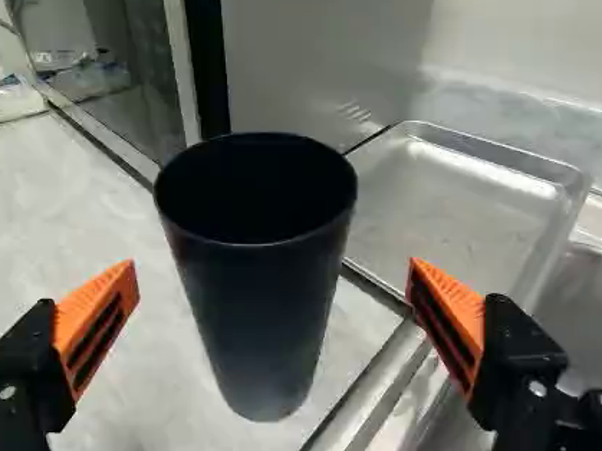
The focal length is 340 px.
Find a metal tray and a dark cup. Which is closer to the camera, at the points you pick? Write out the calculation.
Metal tray: at (483, 208), depth ≈ 38.5 cm
Dark cup: at (253, 206), depth ≈ 20.1 cm
Compare the depths: 20.1 < 38.5
Closer: dark cup
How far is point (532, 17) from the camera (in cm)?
41.6
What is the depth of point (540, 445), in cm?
8.9
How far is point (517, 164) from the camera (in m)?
0.44
